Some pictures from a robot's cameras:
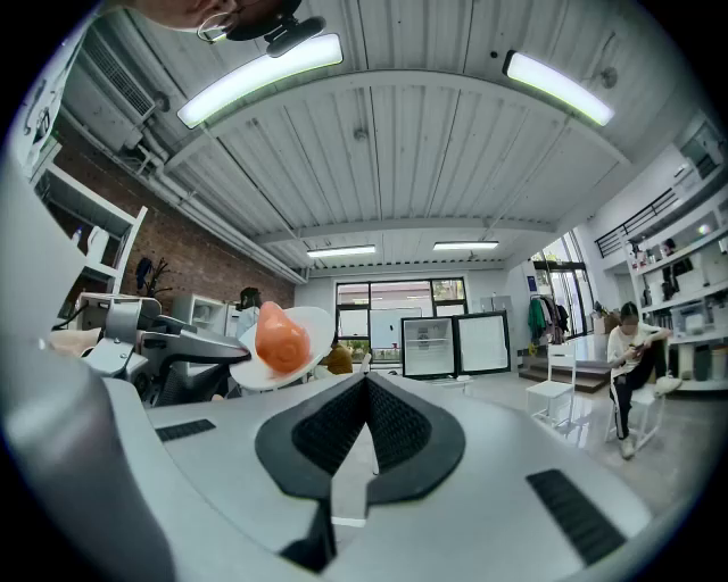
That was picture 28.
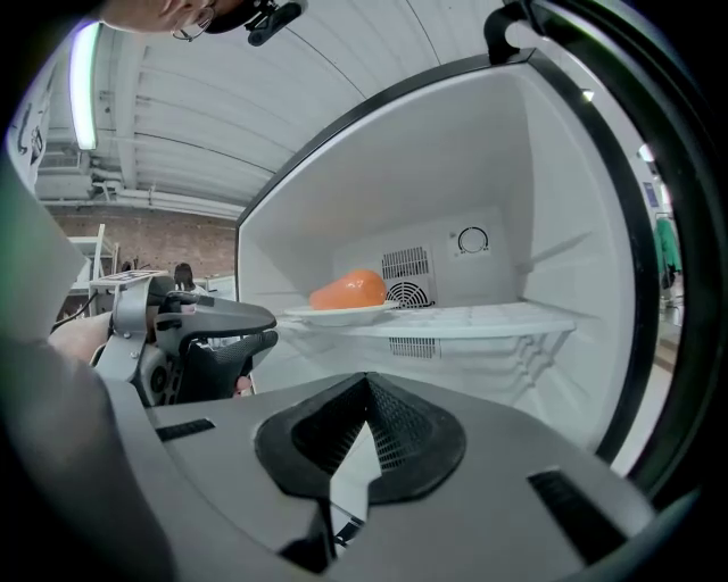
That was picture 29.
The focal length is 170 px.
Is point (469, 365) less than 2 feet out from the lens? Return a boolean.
true
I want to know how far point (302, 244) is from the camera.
1 foot
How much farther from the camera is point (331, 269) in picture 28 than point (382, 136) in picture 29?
14 feet
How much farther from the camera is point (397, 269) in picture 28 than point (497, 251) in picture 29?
13 feet
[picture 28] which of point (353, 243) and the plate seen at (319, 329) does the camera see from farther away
point (353, 243)
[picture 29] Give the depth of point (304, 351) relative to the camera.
1 foot
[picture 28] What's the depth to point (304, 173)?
6 feet
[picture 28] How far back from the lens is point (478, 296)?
13 feet
